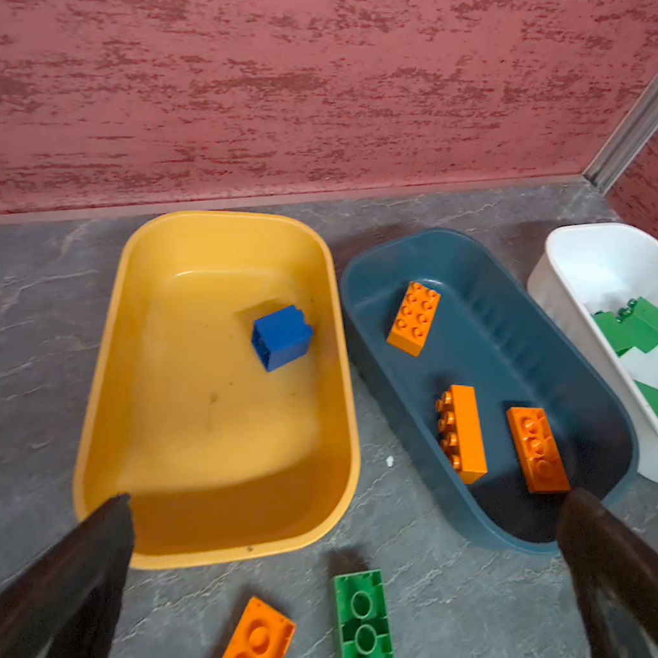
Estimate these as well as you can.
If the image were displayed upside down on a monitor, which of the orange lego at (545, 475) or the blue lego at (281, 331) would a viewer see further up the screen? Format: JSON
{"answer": "the orange lego"}
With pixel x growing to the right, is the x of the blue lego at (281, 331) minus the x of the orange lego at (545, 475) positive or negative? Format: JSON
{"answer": "negative"}
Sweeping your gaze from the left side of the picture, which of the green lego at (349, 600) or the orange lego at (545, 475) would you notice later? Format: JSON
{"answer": "the orange lego"}
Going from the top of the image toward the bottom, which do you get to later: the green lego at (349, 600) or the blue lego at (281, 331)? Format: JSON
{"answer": "the green lego"}
